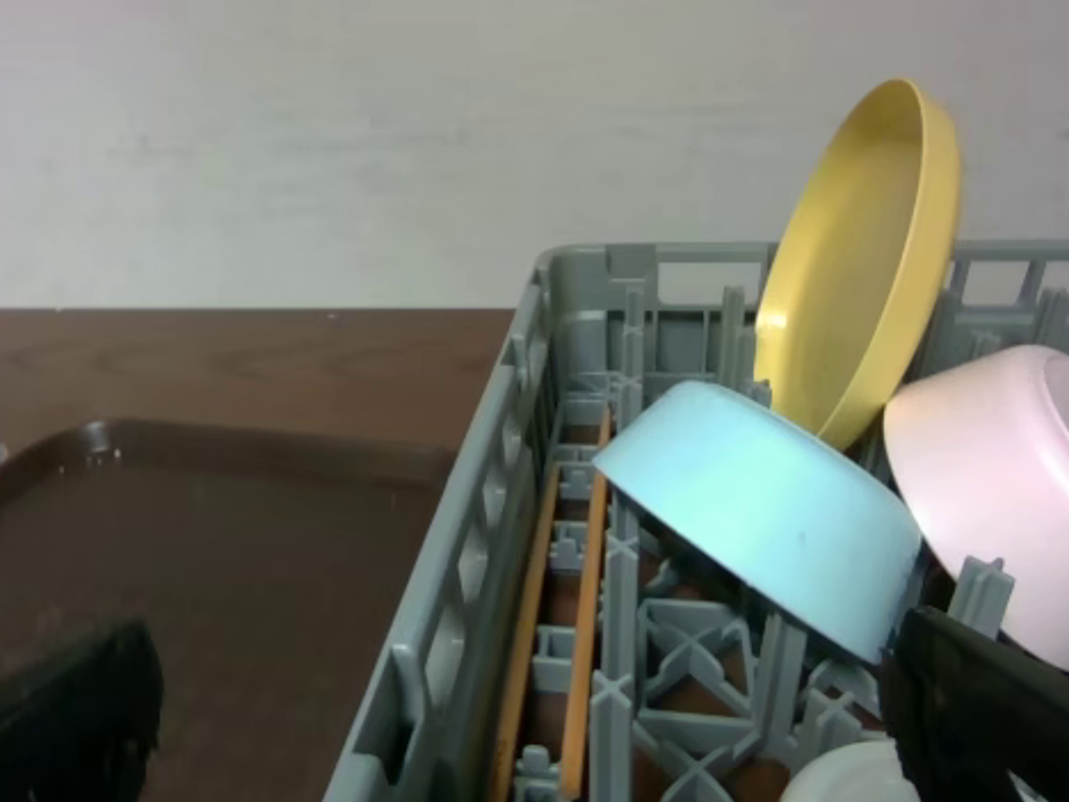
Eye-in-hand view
[INFO] the light blue bowl @ (777, 506) width across: 48 mm.
[INFO] estimated depth of the light blue bowl @ (777, 506): 220 mm.
